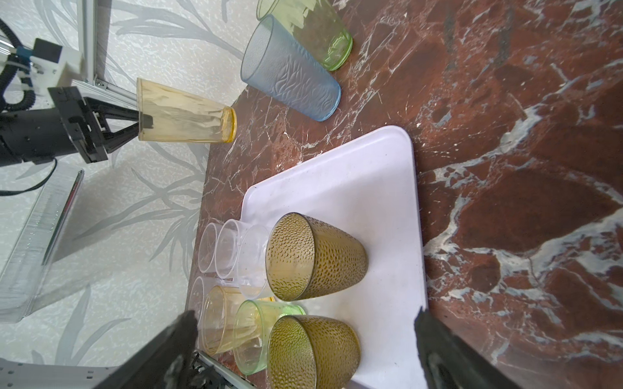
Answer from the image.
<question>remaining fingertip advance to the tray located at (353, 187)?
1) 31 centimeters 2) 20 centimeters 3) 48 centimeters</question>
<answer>2</answer>
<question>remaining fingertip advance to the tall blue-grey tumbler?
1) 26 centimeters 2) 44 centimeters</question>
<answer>1</answer>
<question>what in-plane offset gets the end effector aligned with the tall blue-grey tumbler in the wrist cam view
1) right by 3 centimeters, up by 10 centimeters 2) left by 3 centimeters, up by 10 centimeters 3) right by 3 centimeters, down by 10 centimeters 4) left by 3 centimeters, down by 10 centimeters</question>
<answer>2</answer>
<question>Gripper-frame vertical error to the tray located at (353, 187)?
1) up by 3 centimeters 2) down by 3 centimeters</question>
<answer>2</answer>
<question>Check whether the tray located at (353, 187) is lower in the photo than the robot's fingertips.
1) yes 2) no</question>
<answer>2</answer>
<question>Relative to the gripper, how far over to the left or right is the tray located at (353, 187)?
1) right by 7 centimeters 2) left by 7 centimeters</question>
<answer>1</answer>
